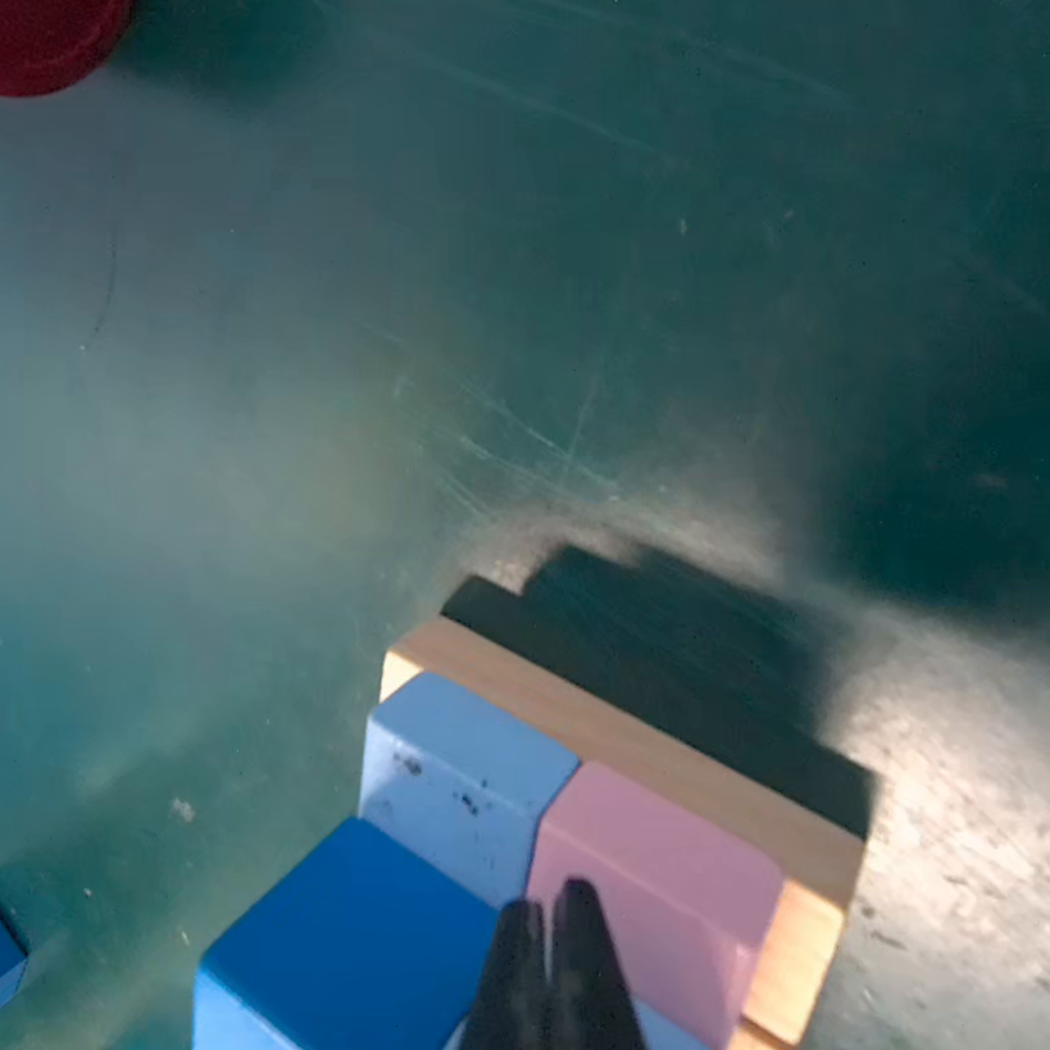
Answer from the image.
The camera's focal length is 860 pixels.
Would a hand coming straight in from the right edge of the frame pass the pink block located at (683, 880)'s horizontal position before reaching the light blue block located at (469, 773)'s? Yes.
With only rightward moves allowed in the camera's view, which of the light blue block located at (469, 773) or the pink block located at (683, 880) should be moved to close the gap between them? The light blue block.
